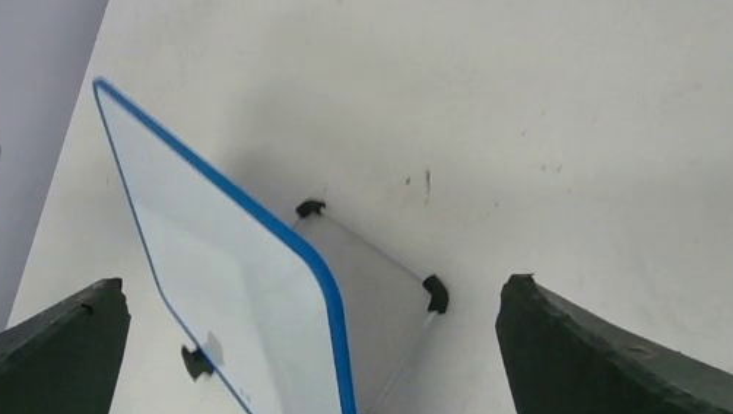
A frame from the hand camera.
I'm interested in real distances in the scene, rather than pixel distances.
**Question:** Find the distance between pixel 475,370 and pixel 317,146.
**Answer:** Somewhere around 22.8 centimeters.

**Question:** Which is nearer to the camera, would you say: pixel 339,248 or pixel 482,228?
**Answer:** Pixel 482,228.

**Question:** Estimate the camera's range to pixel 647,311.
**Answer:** 32.1 centimeters, roughly.

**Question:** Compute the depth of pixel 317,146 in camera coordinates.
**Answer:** The depth is 51.0 centimeters.

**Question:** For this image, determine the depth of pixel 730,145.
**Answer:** Looks like 32.3 centimeters.

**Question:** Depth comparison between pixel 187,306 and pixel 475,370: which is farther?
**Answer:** Pixel 187,306 is more distant.

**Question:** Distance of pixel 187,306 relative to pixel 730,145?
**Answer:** ~35.9 centimeters

